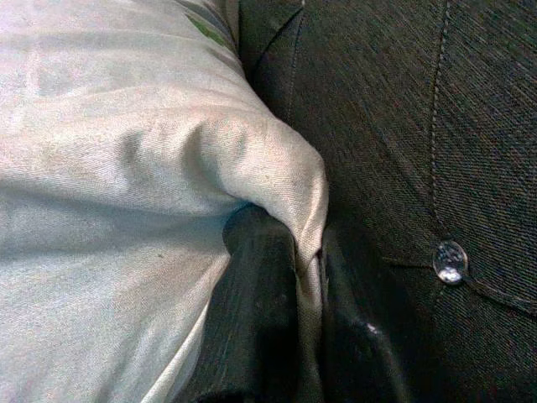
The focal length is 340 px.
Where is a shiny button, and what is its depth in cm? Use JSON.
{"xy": [450, 260], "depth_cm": 12.8}
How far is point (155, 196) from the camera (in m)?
0.089
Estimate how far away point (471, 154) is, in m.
0.116
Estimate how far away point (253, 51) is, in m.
0.333
